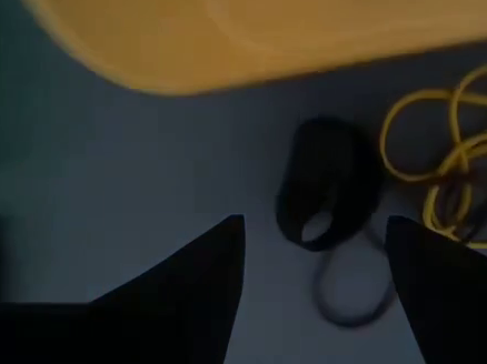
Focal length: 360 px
Query: In this wrist-cam shot, should you move up or down to point straight at the yellow-orange basket at x=294, y=14?
Result: up
Query: How far forward along the tool axis does the yellow-orange basket at x=294, y=14 sit relative to the gripper's fingertips?
Result: about 5.1 cm
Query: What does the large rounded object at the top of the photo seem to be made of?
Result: It seems to be made of smooth plastic.
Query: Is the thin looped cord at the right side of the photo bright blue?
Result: No, it's yellow.
Query: Relative to the gripper, how far over to the left or right is the yellow-orange basket at x=294, y=14?
Result: 0.7 cm left
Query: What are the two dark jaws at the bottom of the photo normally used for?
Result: They are used to grip and pick up objects.
